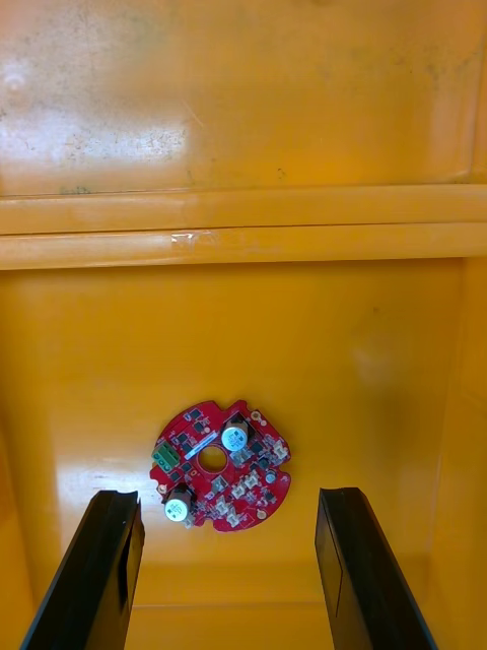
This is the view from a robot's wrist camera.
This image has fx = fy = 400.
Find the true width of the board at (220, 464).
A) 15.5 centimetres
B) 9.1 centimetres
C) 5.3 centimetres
B) 9.1 centimetres
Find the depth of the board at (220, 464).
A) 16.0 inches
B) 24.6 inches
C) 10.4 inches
C) 10.4 inches
